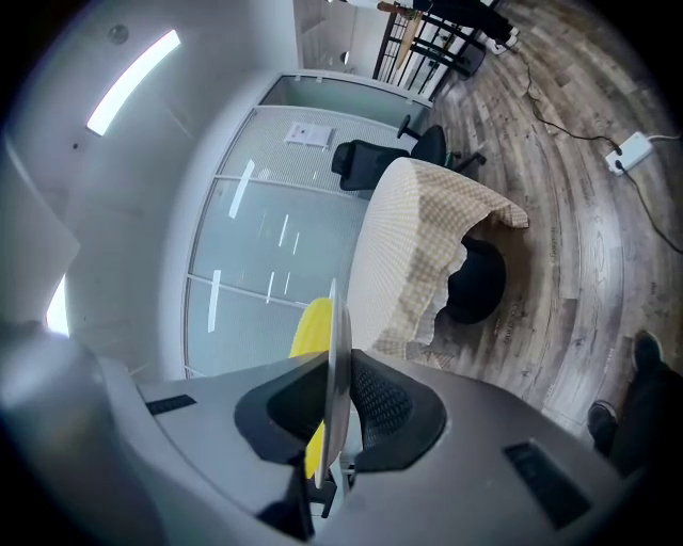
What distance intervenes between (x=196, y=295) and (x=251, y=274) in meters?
0.66

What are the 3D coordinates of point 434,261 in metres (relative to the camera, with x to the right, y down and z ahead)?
(0.222, -0.023, 0.353)

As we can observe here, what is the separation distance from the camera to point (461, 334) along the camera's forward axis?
840mm

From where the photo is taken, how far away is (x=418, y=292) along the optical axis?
36.3 cm

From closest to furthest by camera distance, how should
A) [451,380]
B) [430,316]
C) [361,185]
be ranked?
[451,380], [430,316], [361,185]

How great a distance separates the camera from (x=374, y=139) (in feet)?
4.72

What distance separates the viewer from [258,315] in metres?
1.32

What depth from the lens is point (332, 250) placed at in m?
1.40

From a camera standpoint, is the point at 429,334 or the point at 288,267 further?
the point at 288,267

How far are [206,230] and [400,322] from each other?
1817 millimetres

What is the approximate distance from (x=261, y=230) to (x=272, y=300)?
629mm

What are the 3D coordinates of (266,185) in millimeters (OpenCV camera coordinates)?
(-719, -826, 1348)

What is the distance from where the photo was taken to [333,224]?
1399 millimetres

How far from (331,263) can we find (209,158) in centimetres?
184.5

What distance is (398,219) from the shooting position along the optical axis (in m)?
0.49

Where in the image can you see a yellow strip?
[312, 331]

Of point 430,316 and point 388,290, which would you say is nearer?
point 430,316

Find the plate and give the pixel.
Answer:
[339,356]

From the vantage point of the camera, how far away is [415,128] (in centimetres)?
150.0
